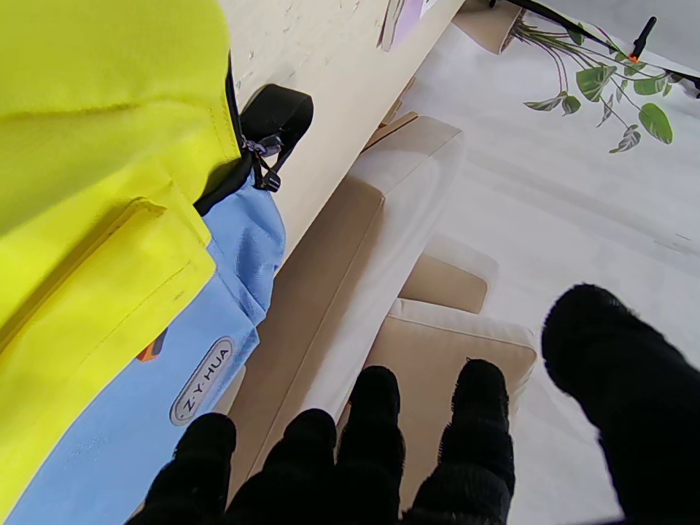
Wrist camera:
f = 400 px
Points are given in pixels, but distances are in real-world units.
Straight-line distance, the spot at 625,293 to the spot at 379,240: forty-one centimetres.
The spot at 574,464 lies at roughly fifty-four centimetres from the camera.
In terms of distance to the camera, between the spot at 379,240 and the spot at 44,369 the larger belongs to the spot at 379,240.
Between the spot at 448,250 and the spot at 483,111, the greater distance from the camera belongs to the spot at 483,111.
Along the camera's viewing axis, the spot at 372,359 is fifty-eight centimetres out.
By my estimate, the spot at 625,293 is sixty-three centimetres from the camera.
